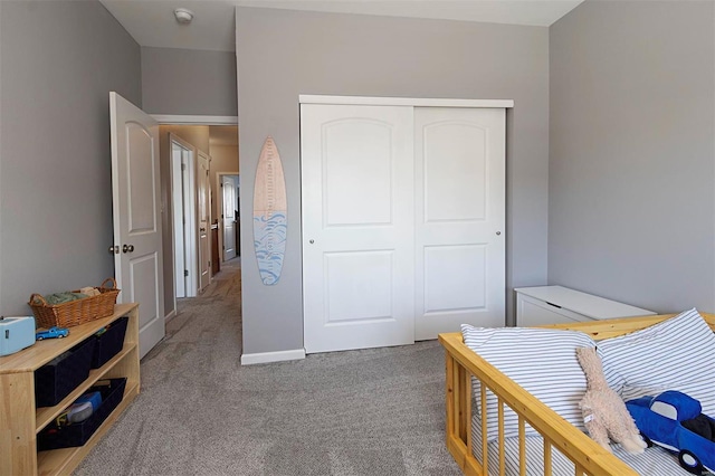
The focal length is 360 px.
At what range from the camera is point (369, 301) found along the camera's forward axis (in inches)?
110

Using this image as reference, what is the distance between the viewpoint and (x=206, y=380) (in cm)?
233

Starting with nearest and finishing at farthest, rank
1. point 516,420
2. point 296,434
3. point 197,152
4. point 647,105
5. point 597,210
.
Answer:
1. point 516,420
2. point 296,434
3. point 647,105
4. point 597,210
5. point 197,152

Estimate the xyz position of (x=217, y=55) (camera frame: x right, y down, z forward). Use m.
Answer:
(-1.23, -1.60, 3.16)

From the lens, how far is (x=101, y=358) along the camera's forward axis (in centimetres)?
183

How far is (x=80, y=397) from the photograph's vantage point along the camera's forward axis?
1804 millimetres

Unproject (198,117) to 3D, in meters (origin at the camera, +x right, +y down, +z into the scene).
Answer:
(-1.38, -1.04, 3.13)

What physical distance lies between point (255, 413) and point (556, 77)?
10.5 feet

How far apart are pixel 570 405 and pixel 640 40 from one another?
2128 mm

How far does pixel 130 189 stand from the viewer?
2.51m

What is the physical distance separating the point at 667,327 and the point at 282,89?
8.49ft

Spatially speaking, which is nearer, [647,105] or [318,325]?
[647,105]

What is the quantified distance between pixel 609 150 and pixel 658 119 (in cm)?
36

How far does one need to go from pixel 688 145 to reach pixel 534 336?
1408 mm

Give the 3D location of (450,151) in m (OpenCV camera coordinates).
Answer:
(0.75, -0.70, 2.92)

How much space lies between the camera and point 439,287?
117 inches

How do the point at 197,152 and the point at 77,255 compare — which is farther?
the point at 197,152

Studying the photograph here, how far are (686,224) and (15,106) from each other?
3362mm

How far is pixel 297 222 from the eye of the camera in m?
2.63

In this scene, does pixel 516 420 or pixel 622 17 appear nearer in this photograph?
pixel 516 420

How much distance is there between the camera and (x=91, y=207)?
2.31 meters

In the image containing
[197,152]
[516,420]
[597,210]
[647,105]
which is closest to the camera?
[516,420]

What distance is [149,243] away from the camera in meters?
2.83
